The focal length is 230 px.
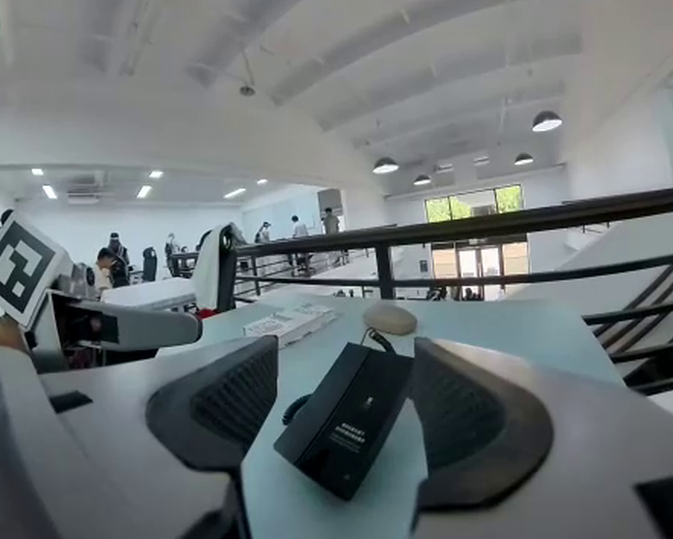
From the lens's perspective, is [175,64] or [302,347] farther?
[175,64]

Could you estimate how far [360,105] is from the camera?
13.235ft

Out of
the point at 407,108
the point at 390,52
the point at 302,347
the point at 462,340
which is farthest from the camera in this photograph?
the point at 407,108

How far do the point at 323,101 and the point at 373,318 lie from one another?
15.364 feet

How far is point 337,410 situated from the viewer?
283 millimetres

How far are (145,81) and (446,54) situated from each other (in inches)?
184.98

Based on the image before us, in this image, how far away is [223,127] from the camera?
120.80 inches

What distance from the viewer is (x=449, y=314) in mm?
643

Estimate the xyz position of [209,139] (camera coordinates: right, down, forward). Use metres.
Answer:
(-2.025, -1.966, 2.954)

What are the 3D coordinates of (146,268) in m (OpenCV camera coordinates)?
(-2.722, 0.090, 2.805)

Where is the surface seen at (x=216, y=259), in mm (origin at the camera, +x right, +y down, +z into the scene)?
(-686, -41, 1243)

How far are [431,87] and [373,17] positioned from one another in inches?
72.05

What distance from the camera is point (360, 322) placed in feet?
2.342

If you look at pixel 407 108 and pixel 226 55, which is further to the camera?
pixel 407 108

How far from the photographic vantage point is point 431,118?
4.238 meters

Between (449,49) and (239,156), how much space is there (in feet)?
12.950

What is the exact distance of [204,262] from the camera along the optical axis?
4.177 ft

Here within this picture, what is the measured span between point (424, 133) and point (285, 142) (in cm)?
340.8

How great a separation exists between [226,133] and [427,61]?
11.929 ft

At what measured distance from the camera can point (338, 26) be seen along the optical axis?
206.8cm

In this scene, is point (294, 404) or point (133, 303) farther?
point (133, 303)

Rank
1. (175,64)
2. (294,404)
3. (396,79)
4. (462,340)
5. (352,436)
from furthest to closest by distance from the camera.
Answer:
(396,79) > (175,64) > (462,340) > (294,404) > (352,436)

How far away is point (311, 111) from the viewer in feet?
13.459
